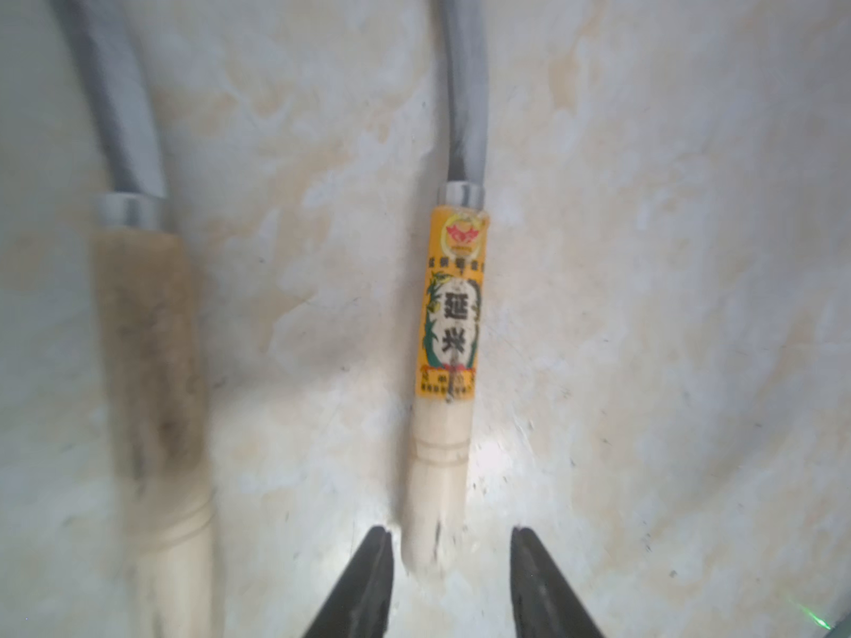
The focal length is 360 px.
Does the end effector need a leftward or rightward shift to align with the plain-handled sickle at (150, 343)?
Left
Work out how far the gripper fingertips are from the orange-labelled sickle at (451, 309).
62 mm
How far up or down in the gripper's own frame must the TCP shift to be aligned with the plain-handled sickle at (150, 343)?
Up 43 mm
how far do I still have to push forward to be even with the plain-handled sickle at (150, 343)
24 mm
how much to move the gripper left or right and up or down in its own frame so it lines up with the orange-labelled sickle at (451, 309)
Right 3 mm, then up 43 mm
